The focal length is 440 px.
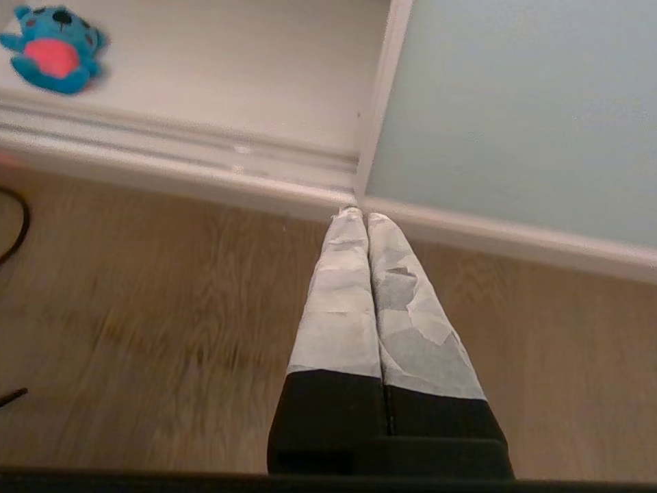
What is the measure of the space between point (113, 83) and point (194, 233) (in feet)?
1.051

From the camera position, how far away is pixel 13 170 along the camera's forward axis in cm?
81.5

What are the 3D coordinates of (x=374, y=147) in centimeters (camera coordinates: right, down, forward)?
(6.5, -14.0, 62.2)

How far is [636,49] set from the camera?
441 millimetres

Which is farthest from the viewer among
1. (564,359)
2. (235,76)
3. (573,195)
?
(235,76)

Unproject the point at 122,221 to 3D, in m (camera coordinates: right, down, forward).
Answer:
(-0.371, -0.045, 0.788)

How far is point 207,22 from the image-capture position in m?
0.890

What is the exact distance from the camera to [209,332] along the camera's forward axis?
2.346 feet

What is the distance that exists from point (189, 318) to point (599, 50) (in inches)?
25.78

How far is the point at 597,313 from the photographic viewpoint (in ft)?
2.590

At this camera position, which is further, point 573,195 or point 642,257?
point 642,257

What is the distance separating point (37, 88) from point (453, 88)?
74.4 cm

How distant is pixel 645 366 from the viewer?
757 mm

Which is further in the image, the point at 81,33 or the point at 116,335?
the point at 81,33

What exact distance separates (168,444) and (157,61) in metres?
0.681

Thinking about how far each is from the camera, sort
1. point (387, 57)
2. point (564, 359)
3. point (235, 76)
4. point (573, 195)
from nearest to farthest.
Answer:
point (387, 57) < point (573, 195) < point (564, 359) < point (235, 76)

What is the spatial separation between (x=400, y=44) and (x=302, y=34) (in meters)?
0.496

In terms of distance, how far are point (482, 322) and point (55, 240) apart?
757mm

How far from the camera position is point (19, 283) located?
0.724m

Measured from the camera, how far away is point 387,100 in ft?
1.784

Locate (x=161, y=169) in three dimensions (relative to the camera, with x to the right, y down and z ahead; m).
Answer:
(-0.292, -0.135, 0.768)

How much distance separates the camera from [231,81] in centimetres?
83.3

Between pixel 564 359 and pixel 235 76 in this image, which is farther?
pixel 235 76
